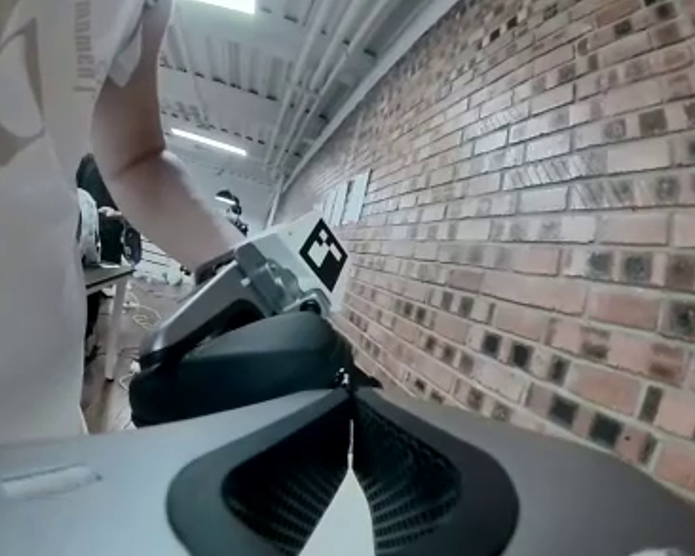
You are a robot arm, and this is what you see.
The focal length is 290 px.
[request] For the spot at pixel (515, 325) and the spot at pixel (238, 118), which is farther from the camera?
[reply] spot at pixel (238, 118)
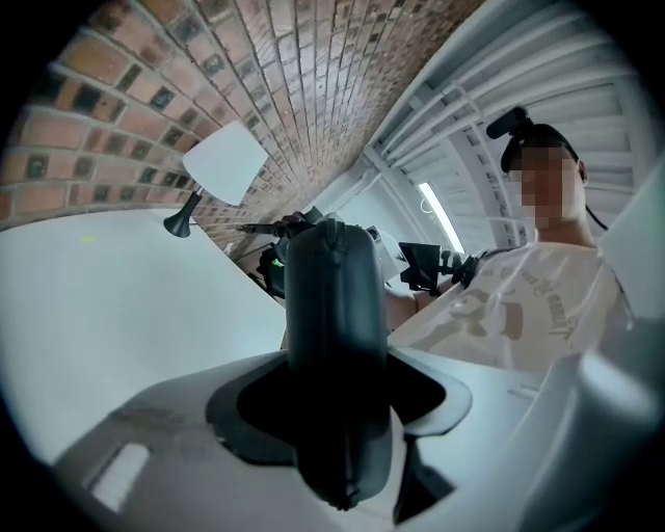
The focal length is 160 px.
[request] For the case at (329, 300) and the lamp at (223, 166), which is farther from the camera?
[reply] lamp
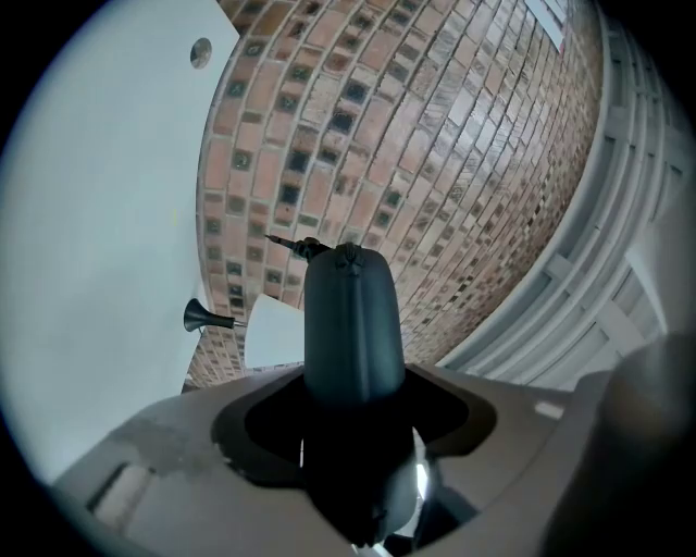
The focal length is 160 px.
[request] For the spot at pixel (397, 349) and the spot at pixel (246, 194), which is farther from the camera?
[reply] spot at pixel (246, 194)
